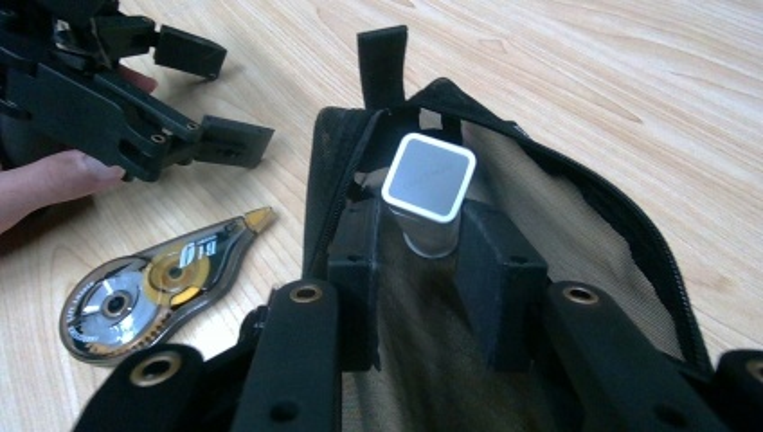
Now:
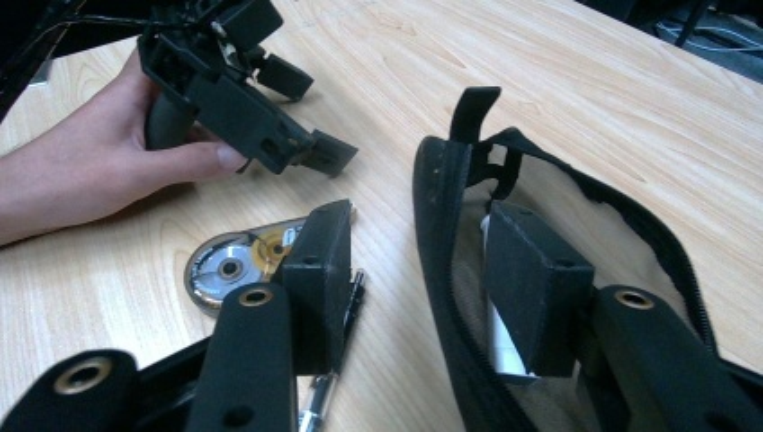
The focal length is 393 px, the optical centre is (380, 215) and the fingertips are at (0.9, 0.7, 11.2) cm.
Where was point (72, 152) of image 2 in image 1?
out of view
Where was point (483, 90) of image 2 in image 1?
[385, 34]
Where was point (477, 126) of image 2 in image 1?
[398, 83]
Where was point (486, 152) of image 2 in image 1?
[416, 115]
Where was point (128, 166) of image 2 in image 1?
out of view
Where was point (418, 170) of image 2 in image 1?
[314, 151]
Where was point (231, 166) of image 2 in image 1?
[108, 176]
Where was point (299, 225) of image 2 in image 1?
[201, 238]
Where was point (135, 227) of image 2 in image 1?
[24, 261]
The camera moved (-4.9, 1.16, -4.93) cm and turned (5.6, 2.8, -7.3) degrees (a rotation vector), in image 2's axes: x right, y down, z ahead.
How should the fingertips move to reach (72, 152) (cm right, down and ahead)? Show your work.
Match in image 1: out of view, so can't triangulate
Depth ≈ 20.7 cm
Right of the camera ≈ -16.4 cm
Down from the camera ≈ -3.4 cm
Offset = (right, down, depth) − fingertips = (-16.4, -3.4, 20.7) − (0.9, 0.7, 11.2) = (-17.3, -4.1, 9.5) cm
Between the fingers? no
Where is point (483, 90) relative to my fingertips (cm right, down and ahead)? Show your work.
Match in image 1: (385, 34)
Lens distortion: small
Without the rotation = (385, 34) rotated by (-5.6, -2.8, 7.3) degrees = (386, 80)
Disparity in x = 386 − 483 = -97 px
Pixels from centre = 386 − 380 = 6 px
Depth = (focal length × move right − pixels from centre × move ahead) / disparity = (393 × (-4.9) − 6 × (-4.93)) / (-97) = (-1925.7 − (-29.58)) / (-97) = -1896.12 / (-97) = 19.5 cm
Right of the camera = (x − centre x) × depth / focal length = (483 − 380) × 19.5 / 393 = 5.1 cm
Down from the camera = (y − centre y) × depth / focal length = (90 − 215) × 19.5 / 393 = -6.2 cm
Offset = (right, down, depth) − fingertips = (5.1, -6.2, 19.5) − (0.9, 0.7, 11.2) = (4.2, -6.9, 8.3) cm
Between the fingers? no
